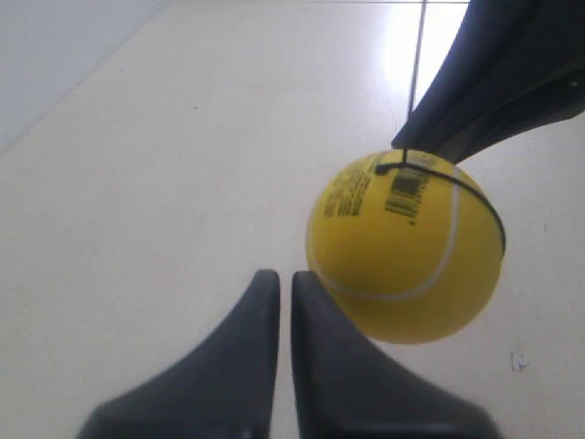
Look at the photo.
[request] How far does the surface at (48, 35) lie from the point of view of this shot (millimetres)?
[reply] Estimated at 525 millimetres.
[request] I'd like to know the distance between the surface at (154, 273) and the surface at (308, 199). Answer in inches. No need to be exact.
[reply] About 5 inches apart.
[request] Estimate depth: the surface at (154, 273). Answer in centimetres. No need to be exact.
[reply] Around 34 centimetres.
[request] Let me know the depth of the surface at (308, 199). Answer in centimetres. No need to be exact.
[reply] Roughly 38 centimetres.
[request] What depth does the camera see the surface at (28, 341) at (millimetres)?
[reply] Somewhere near 310 millimetres.
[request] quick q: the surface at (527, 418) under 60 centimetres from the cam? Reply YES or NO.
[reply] YES
